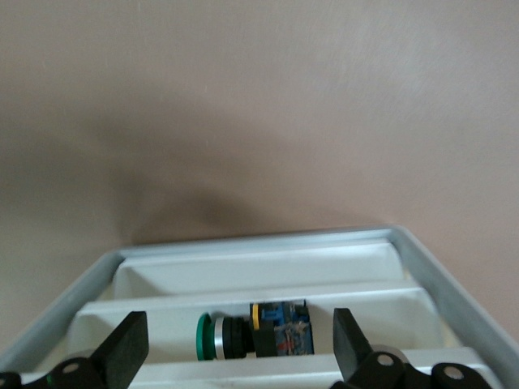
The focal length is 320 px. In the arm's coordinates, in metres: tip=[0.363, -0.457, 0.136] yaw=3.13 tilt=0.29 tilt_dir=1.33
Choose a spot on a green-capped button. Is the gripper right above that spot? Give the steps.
Green-capped button: at (255, 331)
Where the gripper would land: (260, 211)
Offset right in the image ≈ 0.003 m
Offset up in the image ≈ -0.032 m
Image right, in the arm's axes = (cos(yaw), sin(yaw)) = (cos(3.13), sin(3.13)) = (-1.000, 0.012)
Image up, in the arm's axes = (-sin(yaw), cos(yaw)) = (-0.012, -1.000)
Move = offset right · image right + offset up · image up = 0.003 · (-1.000, 0.012) + (-0.032) · (-0.012, -1.000) = (-0.003, 0.032) m
Goal = tip + move = (0.363, -0.457) + (-0.003, 0.032) = (0.360, -0.425) m
Length of the move = √((-0.003)² + 0.032²) = 0.032 m
Lined up (within 0.02 m)? 0.032 ≥ 0.02, so no
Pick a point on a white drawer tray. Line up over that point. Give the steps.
White drawer tray: at (163, 320)
Where the gripper would land: (260, 211)
Offset right in the image ≈ -0.065 m
Offset up in the image ≈ -0.048 m
Image right, in the arm's axes = (cos(yaw), sin(yaw)) = (cos(3.13), sin(3.13)) = (-1.000, 0.012)
Image up, in the arm's axes = (-sin(yaw), cos(yaw)) = (-0.012, -1.000)
Move = offset right · image right + offset up · image up = -0.065 · (-1.000, 0.012) + (-0.048) · (-0.012, -1.000) = (0.066, 0.047) m
Goal = tip + move = (0.363, -0.457) + (0.066, 0.047) = (0.429, -0.410) m
Length of the move = √(0.066² + 0.047²) = 0.081 m
Lined up already (within 0.02 m)? 0.081 ≥ 0.02, so no
